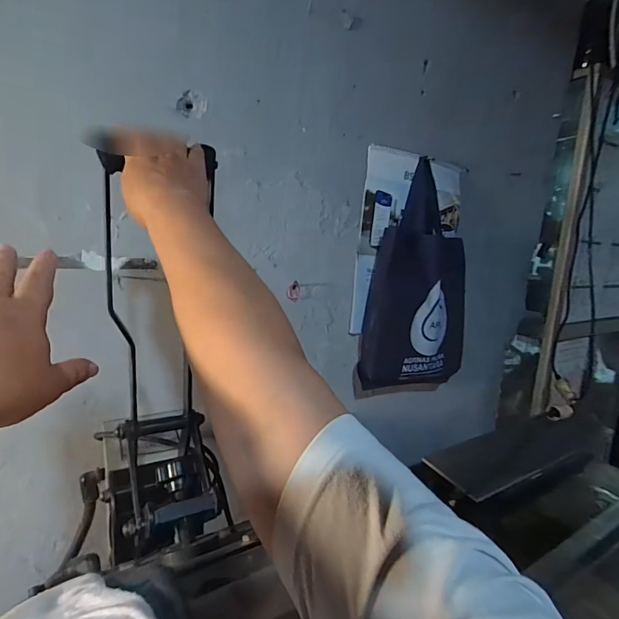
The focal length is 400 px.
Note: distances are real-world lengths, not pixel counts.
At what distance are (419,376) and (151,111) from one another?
0.776 metres

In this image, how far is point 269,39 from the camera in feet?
2.322

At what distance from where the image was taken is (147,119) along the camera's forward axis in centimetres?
66.9

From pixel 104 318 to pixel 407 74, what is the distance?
0.841 m

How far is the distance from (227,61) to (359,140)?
0.307 m

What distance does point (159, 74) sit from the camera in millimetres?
665

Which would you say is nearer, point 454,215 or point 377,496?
point 377,496

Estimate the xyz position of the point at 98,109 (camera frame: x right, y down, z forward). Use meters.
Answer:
(-0.340, -0.322, 0.642)

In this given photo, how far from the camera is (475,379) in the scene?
1.368m

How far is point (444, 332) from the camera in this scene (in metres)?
0.956

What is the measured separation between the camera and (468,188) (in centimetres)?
151.0

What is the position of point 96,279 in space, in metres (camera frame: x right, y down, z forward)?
(-0.363, -0.051, 0.681)

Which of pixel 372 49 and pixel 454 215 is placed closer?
pixel 372 49

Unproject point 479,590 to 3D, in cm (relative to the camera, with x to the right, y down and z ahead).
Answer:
(7.5, 12.4, 17.5)

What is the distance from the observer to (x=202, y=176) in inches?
15.80

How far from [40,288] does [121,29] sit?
570 millimetres

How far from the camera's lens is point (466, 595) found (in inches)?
6.74

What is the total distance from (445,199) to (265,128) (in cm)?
49.9

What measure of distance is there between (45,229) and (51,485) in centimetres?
43.9

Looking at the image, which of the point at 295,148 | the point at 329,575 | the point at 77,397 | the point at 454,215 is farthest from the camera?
the point at 454,215

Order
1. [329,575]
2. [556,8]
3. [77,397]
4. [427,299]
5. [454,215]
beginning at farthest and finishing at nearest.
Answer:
1. [556,8]
2. [454,215]
3. [427,299]
4. [77,397]
5. [329,575]

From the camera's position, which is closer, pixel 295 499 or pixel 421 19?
pixel 295 499

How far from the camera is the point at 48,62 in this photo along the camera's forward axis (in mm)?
604
